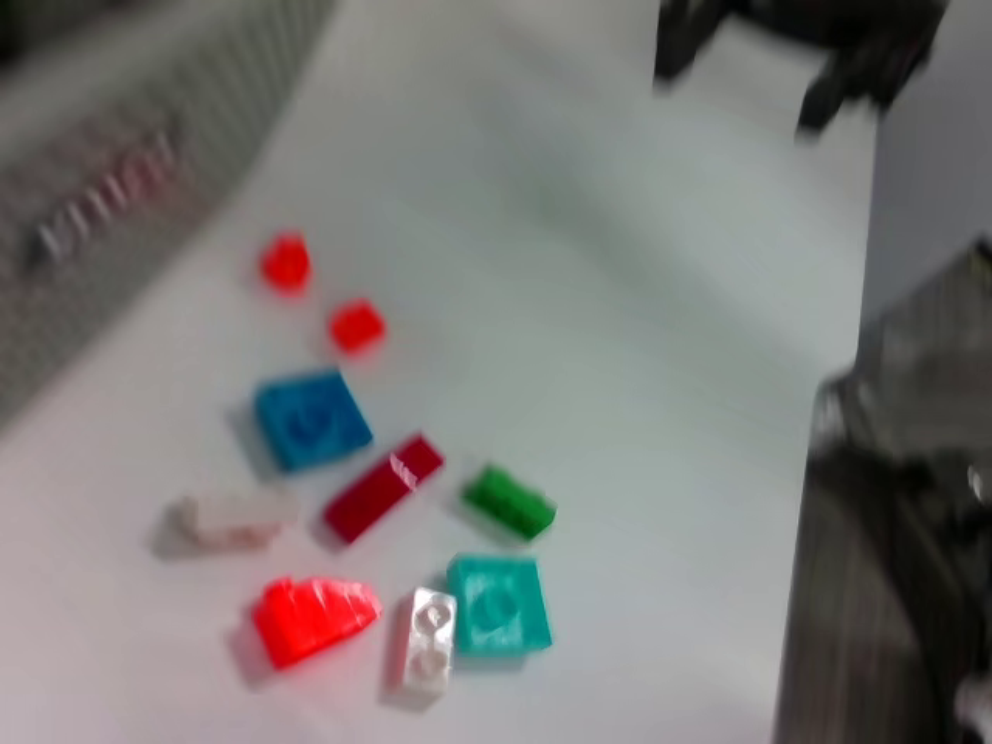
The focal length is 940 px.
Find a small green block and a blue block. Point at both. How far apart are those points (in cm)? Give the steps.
Small green block: at (498, 495), depth ≈ 34.2 cm
Blue block: at (312, 422), depth ≈ 32.8 cm
Gap across the image ≈ 7.0 cm
Depth gap = 34.2 - 32.8 = 1.4 cm
Total distance = √(gap across the image² + depth gap²) = √(7.0² + 1.4²) = 7.1 cm
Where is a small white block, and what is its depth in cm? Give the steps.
Pixel: (250, 520)
Opposite edges: (184, 525), (298, 514)
Size in the image = √((298 - 184)² + (525 - 514)²) = 115 px
Real size ≈ 3.4 cm
Depth = focal length × real size / size in the image = 940 × 3.4 / 115 = 27.8 cm
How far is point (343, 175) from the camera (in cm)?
42.1
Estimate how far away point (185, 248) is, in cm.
35.5
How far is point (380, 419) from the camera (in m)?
0.353
